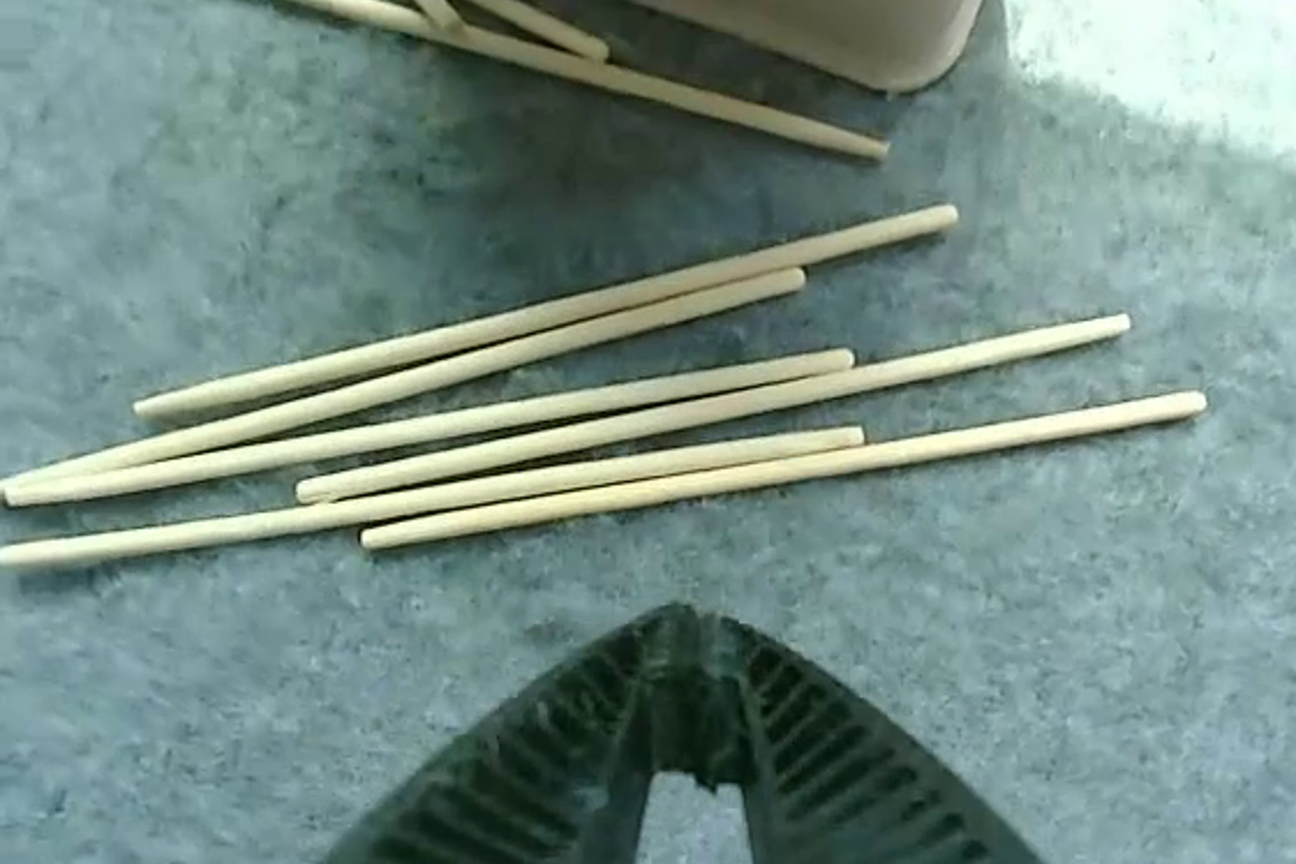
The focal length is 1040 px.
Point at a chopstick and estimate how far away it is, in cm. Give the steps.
Location: (1163, 410)
Endpoints: (361, 540), (1205, 403)
Span in pixels = sqrt((1205 - 361)^2 + (540 - 403)^2) = 855 px
Real span ≈ 19.4 cm
Depth = focal length * real span / span in pixels = 1040 * 19.4 / 855 = 23.6 cm
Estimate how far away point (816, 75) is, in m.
0.257
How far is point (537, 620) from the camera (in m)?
0.235
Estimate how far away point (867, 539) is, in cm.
23.8
